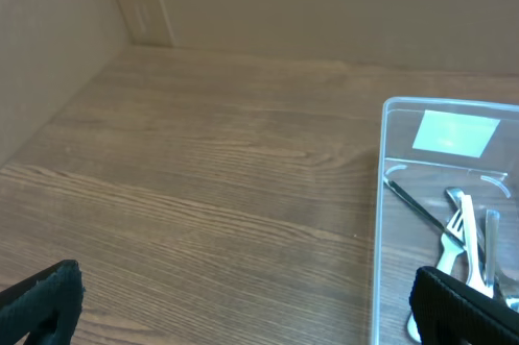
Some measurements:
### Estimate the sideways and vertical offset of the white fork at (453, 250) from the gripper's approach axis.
right: 22.3 centimeters, down: 18.0 centimeters

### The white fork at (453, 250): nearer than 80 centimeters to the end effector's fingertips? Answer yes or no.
yes

